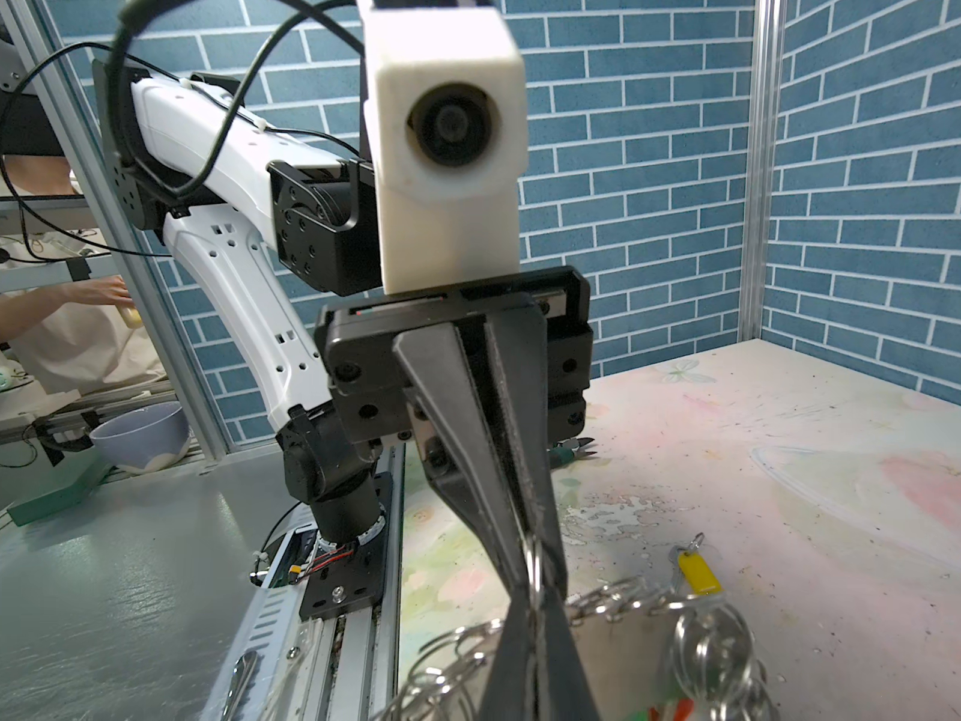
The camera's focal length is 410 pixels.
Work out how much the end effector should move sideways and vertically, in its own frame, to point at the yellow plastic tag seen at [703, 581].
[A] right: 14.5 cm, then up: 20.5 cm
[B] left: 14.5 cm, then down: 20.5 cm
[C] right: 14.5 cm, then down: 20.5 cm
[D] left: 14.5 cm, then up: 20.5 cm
C
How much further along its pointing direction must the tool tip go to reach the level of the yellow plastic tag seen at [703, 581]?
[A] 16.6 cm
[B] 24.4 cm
A
